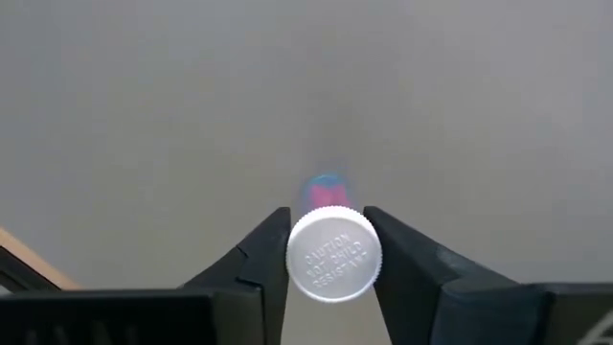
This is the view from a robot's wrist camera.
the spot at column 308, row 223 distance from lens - 79 mm
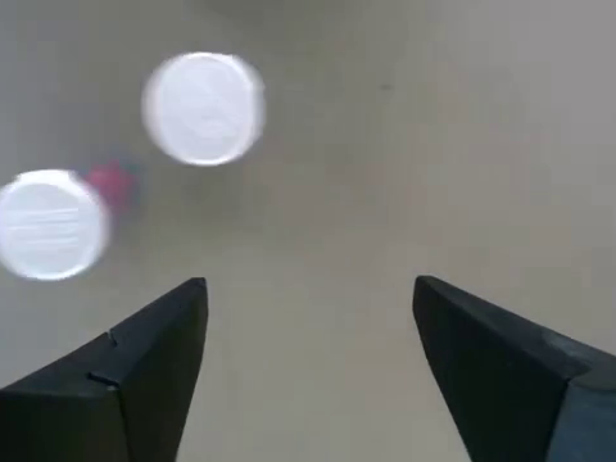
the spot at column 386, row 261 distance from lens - 185 mm
